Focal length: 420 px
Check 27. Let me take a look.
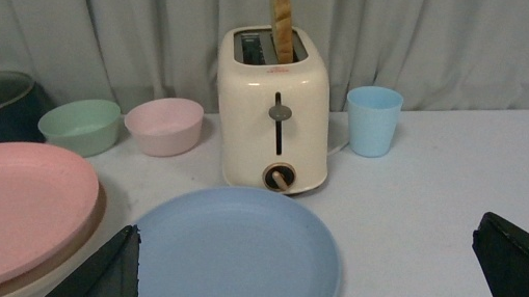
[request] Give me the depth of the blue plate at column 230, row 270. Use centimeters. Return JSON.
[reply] {"estimate_cm": 41.8}
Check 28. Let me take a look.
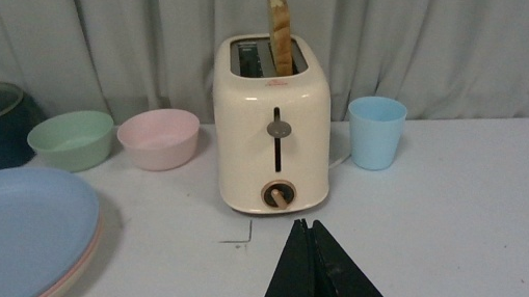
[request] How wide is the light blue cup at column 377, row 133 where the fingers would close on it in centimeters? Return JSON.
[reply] {"estimate_cm": 6.7}
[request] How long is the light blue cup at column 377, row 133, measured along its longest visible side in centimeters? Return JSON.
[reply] {"estimate_cm": 10.5}
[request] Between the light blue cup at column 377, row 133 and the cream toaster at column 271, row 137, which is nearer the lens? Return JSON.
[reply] {"estimate": "cream toaster"}
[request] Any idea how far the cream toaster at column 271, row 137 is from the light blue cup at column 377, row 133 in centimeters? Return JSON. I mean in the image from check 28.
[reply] {"estimate_cm": 17.7}
